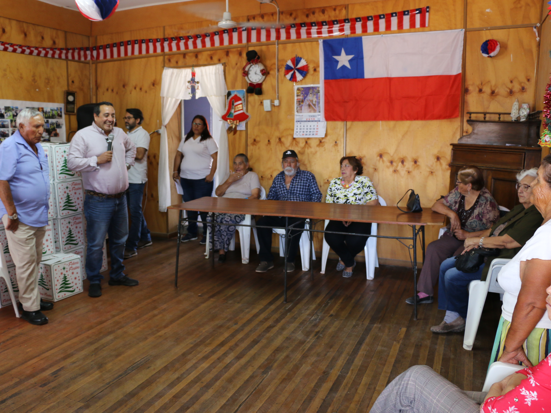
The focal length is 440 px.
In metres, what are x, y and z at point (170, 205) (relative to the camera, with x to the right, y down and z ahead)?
(-1.18, -0.01, 4.83)

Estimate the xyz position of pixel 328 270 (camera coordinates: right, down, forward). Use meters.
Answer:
(0.55, 0.68, 4.58)

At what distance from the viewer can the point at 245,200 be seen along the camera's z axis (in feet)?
14.3

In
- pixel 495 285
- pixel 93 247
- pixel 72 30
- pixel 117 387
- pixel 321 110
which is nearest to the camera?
pixel 117 387

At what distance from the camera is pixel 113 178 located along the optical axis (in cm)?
368

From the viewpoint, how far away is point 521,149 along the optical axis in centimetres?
363

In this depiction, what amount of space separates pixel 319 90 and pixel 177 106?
1.93 m

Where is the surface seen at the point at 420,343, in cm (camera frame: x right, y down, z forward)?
(98, 92, 295)

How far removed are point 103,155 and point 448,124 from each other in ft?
10.7

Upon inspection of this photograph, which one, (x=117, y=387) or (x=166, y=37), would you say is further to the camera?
(x=166, y=37)

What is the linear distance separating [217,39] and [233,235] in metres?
2.37

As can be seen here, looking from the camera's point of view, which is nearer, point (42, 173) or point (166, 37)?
point (42, 173)

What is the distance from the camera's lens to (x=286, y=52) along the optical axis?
16.2 feet

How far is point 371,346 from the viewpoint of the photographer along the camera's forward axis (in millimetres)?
2912

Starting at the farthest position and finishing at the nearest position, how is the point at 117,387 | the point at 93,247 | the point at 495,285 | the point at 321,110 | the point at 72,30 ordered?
1. the point at 72,30
2. the point at 321,110
3. the point at 93,247
4. the point at 495,285
5. the point at 117,387

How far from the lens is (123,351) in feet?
9.20

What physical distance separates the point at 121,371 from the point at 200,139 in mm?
3237

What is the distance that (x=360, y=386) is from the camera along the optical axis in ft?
8.02

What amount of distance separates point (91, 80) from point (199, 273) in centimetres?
346

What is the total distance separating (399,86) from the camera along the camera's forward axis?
14.7 ft

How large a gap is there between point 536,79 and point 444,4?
1.12 meters

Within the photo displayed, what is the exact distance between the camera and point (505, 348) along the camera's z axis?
1790mm

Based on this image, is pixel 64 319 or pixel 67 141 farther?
pixel 67 141
